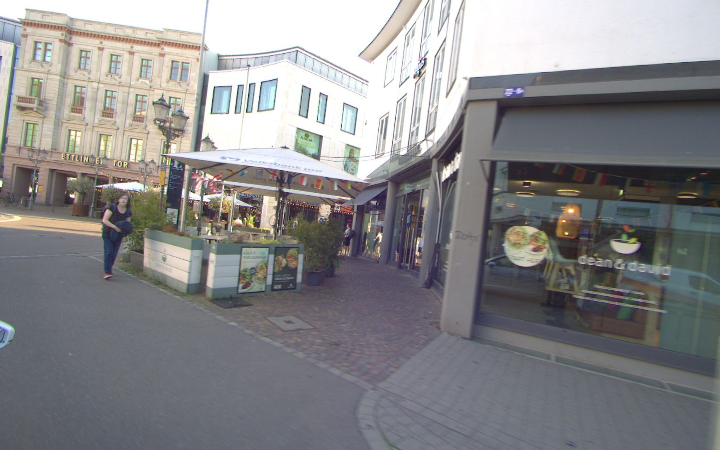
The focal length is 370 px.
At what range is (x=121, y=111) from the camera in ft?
115

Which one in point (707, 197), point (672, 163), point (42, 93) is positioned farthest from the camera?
point (42, 93)

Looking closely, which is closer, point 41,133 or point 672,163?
point 672,163

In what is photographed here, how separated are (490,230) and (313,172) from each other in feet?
13.1

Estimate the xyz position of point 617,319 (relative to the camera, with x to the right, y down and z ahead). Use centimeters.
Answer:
(751, 239, 1087)

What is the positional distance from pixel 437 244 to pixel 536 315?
3173mm

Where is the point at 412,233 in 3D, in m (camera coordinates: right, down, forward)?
(2.34, -0.07, 16.94)

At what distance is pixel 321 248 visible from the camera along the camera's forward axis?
29.9 ft

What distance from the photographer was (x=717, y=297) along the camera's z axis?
14209 mm

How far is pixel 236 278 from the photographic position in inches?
270

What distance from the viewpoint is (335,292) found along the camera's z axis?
8.42m

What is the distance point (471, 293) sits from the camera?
240 inches

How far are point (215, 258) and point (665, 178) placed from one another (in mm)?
7719

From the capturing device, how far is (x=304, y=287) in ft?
28.4

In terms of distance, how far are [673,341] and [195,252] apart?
35.8ft

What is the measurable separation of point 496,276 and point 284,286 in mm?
7566

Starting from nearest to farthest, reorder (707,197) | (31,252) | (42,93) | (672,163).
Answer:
(672,163)
(707,197)
(31,252)
(42,93)

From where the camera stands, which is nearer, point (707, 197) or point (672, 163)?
point (672, 163)

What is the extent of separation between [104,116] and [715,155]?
142 feet

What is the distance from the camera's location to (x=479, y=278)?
6.21 m

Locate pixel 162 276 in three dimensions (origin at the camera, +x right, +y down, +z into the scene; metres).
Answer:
(-3.91, 0.79, 7.27)

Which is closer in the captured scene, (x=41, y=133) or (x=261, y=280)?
(x=261, y=280)

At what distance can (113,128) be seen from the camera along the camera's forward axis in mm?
34889
